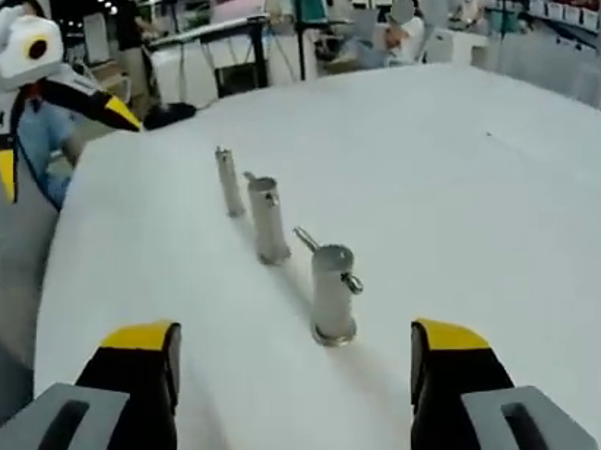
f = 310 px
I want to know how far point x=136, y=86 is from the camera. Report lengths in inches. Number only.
115.4

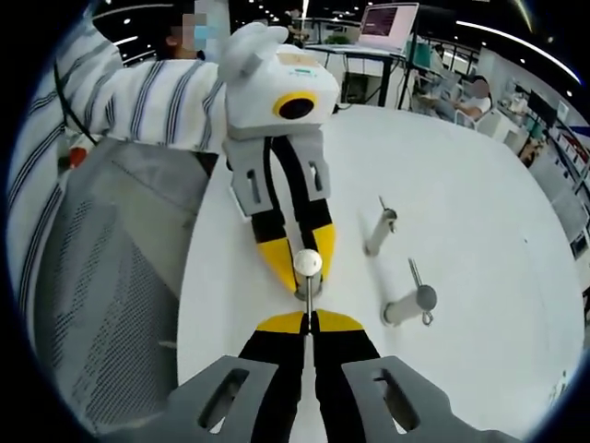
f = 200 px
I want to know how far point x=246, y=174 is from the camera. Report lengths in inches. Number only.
5.2

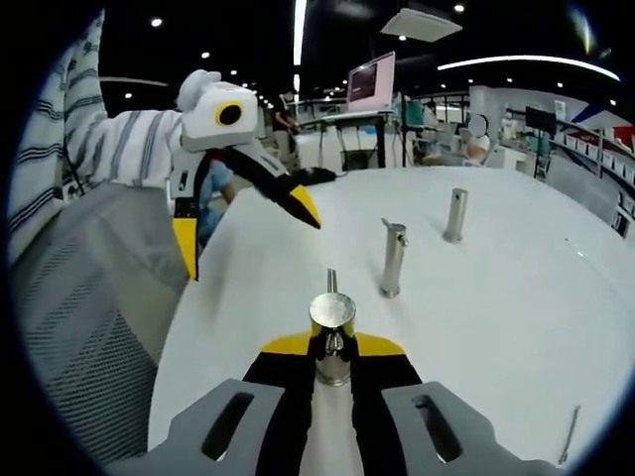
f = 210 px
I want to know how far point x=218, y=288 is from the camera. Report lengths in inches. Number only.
7.5

